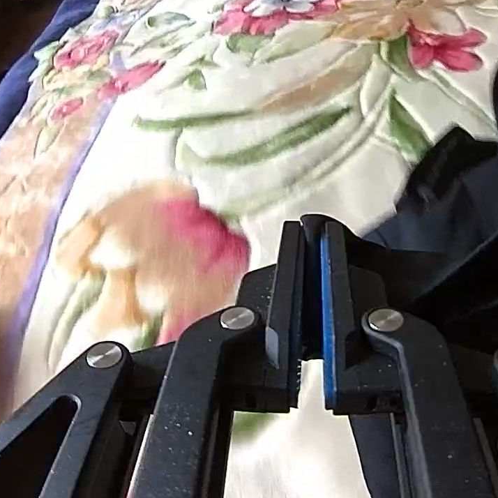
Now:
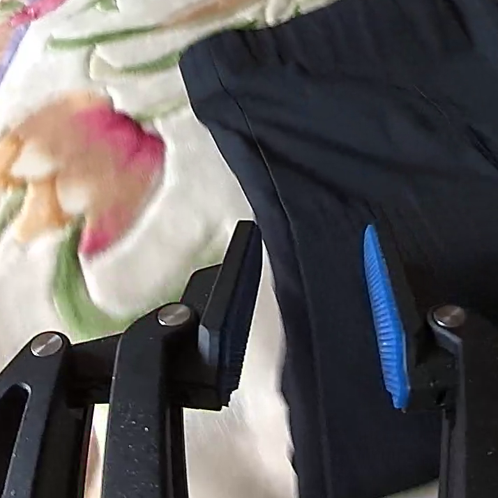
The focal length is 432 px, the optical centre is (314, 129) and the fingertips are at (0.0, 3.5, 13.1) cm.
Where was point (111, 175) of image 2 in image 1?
[192, 276]
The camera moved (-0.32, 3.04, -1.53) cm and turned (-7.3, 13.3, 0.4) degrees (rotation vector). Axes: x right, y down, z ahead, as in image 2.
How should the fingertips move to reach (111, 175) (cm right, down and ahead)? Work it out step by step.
In image 1: (192, 276)
Lens distortion: too large to triangulate
Depth ≈ 24.6 cm
Right of the camera ≈ -12.6 cm
Down from the camera ≈ 2.9 cm
Offset = (right, down, depth) − fingertips = (-12.6, 2.9, 24.6) − (0.0, 3.5, 13.1) = (-12.6, -0.6, 11.5) cm
Between the fingers? no
